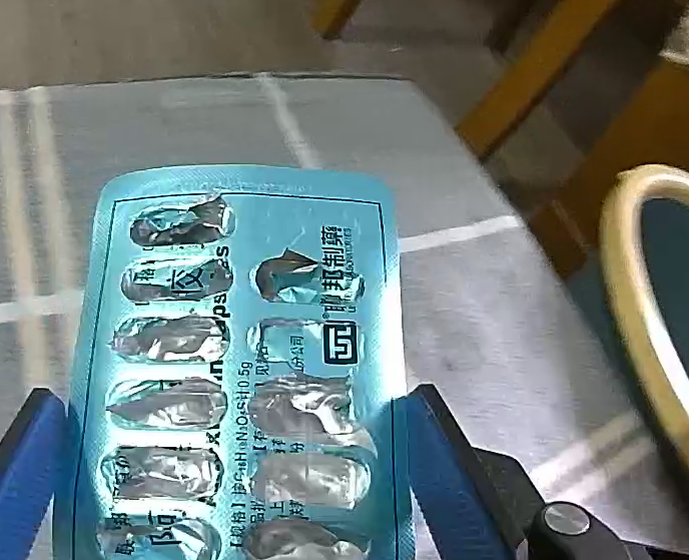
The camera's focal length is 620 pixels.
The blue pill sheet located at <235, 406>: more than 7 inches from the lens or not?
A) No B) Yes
A
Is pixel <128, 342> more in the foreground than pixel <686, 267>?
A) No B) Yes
B
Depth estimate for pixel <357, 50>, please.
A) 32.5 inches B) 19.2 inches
A
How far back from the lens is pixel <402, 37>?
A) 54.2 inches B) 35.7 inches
B
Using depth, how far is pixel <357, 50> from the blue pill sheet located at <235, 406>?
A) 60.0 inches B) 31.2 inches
B
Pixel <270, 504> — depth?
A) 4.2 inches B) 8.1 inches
A
